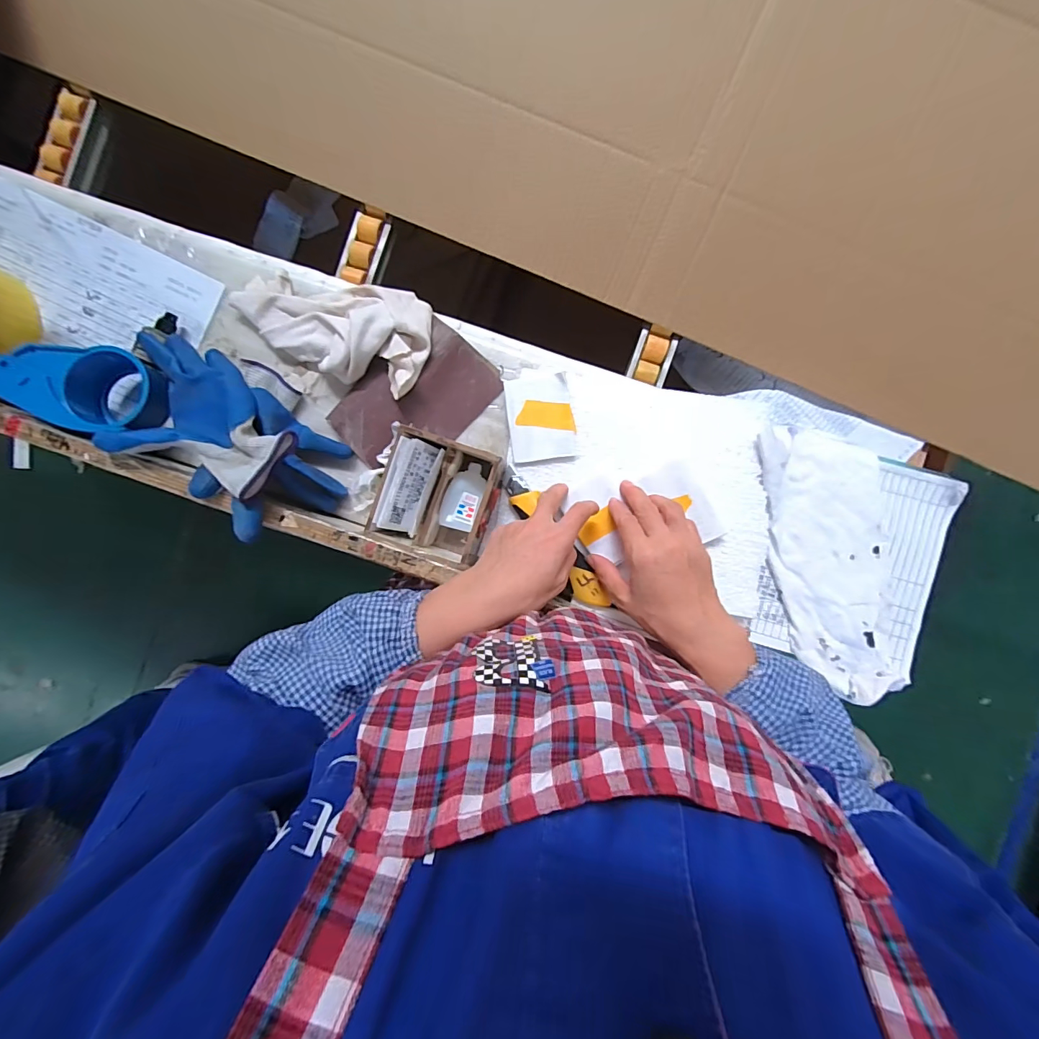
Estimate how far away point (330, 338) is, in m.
0.422
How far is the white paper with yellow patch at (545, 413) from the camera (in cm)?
44.3
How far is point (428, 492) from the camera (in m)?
0.398
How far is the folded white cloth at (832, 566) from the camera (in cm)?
43.3
